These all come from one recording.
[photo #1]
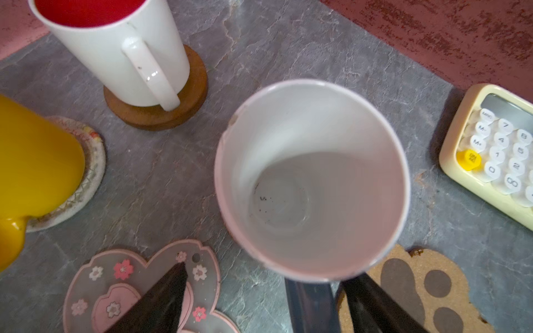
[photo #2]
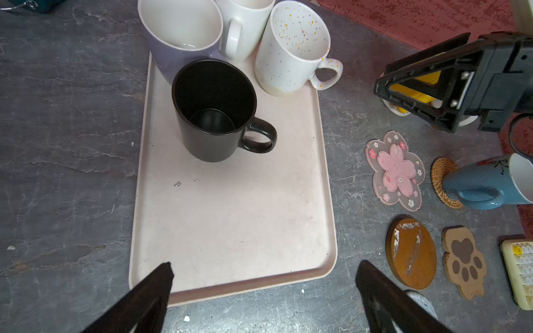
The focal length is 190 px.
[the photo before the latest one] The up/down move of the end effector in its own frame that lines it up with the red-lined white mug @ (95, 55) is 3.7 inches up.
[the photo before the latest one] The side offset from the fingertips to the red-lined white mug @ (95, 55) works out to 4.6 inches left.
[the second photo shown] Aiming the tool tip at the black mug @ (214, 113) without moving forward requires 2.8 inches left and 1.1 inches up.
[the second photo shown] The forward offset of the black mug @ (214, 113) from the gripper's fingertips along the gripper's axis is 8.6 inches.
